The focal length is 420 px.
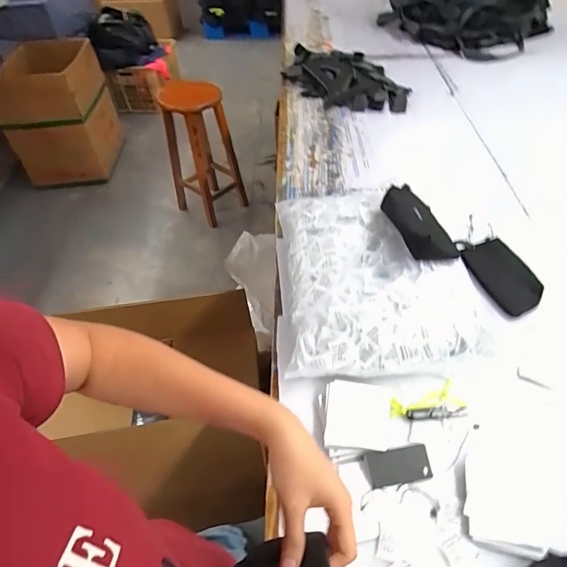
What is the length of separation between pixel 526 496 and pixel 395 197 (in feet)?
1.775

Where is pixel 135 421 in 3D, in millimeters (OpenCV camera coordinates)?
(-307, 291, 870)

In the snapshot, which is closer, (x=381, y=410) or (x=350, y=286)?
(x=381, y=410)

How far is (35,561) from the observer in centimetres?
17.9

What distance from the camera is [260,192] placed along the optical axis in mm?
2611

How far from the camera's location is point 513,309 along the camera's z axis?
0.748m

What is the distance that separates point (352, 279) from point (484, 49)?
1776mm

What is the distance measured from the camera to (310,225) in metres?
0.835

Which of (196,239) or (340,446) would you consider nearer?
(340,446)

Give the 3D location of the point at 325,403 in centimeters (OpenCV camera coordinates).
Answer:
(6.9, 19.3, 64.3)

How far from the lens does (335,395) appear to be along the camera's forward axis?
642 millimetres

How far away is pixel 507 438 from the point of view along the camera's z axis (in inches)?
23.21

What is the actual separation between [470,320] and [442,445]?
8.13 inches

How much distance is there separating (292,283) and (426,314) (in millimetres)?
246

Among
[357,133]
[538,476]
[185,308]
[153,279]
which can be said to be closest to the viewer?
[538,476]

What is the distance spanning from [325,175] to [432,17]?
1.325m

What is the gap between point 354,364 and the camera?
0.649 meters

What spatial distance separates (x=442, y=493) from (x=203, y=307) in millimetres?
747

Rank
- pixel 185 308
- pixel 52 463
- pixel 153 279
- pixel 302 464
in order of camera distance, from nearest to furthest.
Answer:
pixel 52 463 → pixel 302 464 → pixel 185 308 → pixel 153 279

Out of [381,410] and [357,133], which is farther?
[357,133]

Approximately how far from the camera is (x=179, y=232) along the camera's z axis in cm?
227.5

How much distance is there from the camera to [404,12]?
2028mm

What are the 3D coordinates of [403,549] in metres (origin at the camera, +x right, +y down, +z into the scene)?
(0.154, 0.340, 0.494)
